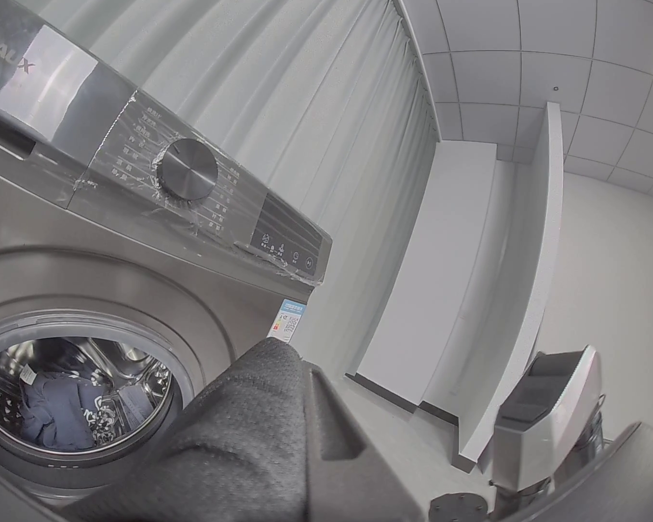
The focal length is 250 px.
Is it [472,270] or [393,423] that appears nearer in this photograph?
[393,423]

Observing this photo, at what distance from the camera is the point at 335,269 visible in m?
1.574

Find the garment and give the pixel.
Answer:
(242, 452)

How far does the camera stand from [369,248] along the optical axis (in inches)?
73.55

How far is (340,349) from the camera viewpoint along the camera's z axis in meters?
2.047

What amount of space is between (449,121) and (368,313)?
2.263 metres

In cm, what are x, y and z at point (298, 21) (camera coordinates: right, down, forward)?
(-8.4, -104.5, 79.5)

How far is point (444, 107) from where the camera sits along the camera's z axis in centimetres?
227.2

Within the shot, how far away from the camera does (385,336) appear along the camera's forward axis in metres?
2.492

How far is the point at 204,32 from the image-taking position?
0.536m

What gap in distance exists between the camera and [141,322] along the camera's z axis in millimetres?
223

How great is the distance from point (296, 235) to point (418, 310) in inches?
92.73

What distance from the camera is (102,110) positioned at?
12.7 cm

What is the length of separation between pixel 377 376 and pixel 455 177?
2.282 meters

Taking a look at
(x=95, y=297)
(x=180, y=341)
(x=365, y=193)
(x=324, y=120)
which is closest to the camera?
(x=95, y=297)

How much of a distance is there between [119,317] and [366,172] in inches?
61.61

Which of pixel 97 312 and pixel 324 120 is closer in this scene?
pixel 97 312

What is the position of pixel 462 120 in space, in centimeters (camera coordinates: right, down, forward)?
(154.4, -148.3, 234.3)
